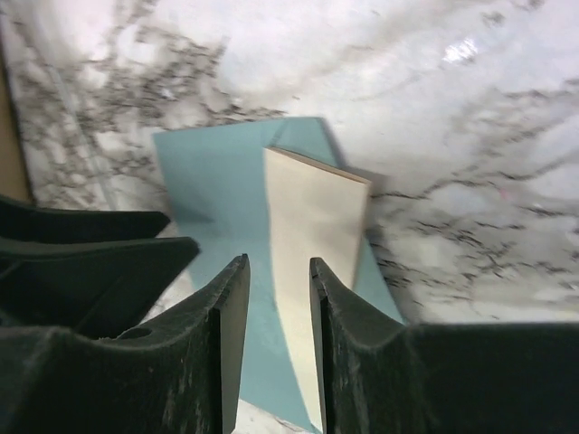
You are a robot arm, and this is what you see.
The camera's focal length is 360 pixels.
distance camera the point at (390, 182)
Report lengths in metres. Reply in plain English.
The camera is separated from the point at (390, 182) by 0.160 metres.

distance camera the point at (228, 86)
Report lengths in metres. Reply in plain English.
The camera is separated from the point at (228, 86) by 0.190 metres.

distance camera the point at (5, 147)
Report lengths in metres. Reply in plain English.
The camera is separated from the point at (5, 147) by 0.338 metres.

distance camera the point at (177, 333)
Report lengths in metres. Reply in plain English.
The camera is separated from the point at (177, 333) by 0.073 metres.

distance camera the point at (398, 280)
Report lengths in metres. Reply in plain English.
The camera is separated from the point at (398, 280) by 0.176 metres.

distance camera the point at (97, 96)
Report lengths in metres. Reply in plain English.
The camera is separated from the point at (97, 96) by 0.257 metres.

